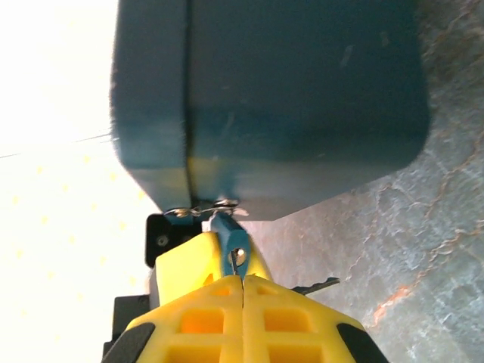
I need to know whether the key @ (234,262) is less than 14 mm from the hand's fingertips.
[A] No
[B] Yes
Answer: [A]
